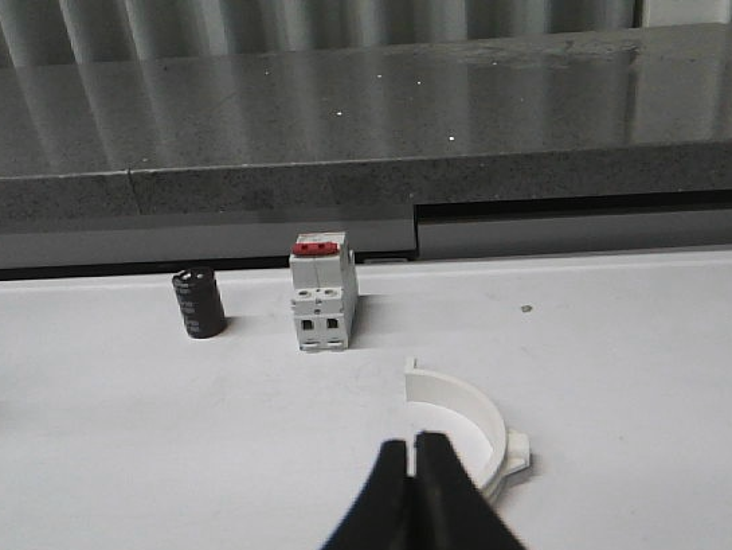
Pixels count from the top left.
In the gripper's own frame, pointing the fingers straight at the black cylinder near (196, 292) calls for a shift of 156 millimeters left and 84 millimeters down.
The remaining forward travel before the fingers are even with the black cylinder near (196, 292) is 344 millimeters.
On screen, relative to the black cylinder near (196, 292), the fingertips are lower.
